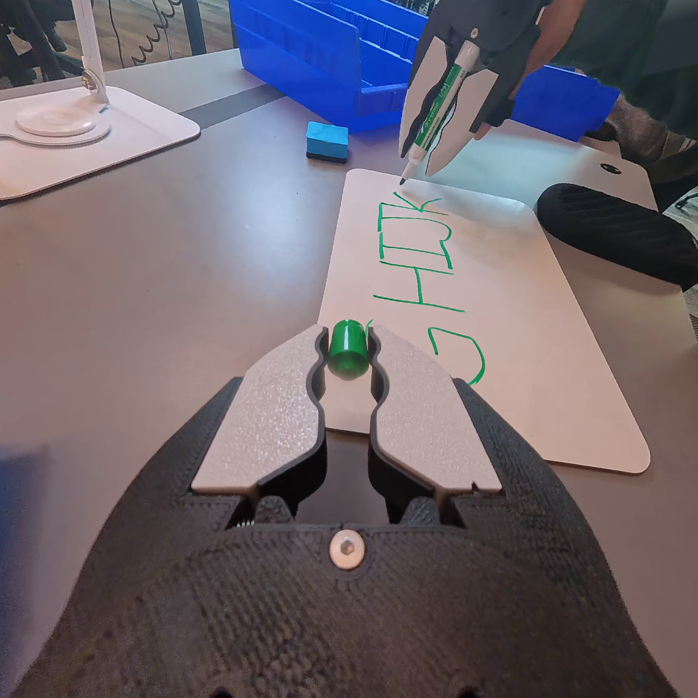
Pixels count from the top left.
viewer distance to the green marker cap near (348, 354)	12.1 cm
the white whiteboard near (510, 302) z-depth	25.7 cm
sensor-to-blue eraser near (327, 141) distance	33.7 cm
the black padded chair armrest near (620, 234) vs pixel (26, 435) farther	the black padded chair armrest near (620, 234)
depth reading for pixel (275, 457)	7.0 cm
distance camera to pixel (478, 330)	23.2 cm
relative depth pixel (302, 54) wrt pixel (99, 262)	17.7 cm
